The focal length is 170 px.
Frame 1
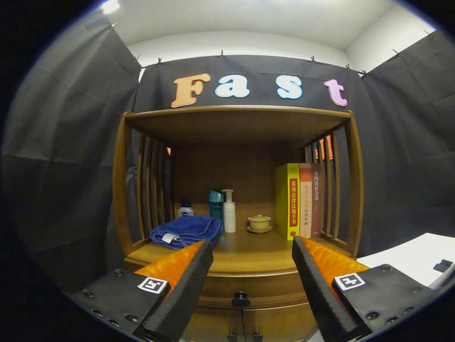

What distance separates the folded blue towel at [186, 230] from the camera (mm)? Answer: 463 mm
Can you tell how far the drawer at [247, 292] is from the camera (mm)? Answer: 292 mm
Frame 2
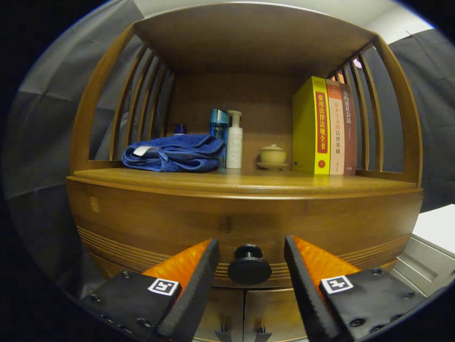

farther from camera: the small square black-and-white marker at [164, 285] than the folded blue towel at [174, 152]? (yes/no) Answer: No
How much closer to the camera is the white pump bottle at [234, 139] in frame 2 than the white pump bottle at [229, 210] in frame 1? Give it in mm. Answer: 145 mm
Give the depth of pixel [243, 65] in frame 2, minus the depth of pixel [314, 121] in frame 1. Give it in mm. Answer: 77 mm
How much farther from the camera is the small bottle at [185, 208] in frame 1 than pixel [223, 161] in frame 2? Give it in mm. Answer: 171 mm
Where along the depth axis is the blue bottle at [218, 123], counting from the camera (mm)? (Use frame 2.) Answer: 466 mm
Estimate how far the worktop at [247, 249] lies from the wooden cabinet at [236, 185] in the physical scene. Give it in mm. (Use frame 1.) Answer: 309 mm
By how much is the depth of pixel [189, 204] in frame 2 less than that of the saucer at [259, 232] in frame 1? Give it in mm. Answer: 421 mm
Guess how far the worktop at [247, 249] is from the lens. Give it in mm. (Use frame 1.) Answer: 449 mm
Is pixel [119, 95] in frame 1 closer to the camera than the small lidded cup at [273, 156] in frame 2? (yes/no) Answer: No
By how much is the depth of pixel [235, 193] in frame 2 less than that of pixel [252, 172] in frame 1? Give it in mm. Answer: 521 mm
